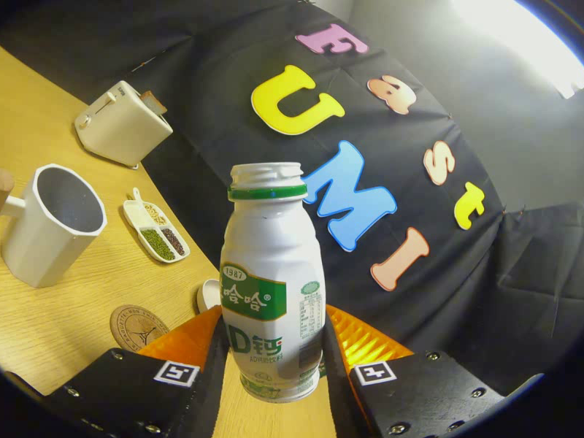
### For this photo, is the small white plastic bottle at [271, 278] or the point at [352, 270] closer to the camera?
the small white plastic bottle at [271, 278]

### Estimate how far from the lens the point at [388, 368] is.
around 6.6 cm

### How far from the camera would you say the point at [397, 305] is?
around 88.0 cm

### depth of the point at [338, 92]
around 88.2 cm

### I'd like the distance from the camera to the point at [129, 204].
around 44.5 cm

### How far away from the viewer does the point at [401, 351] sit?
around 8.4 cm

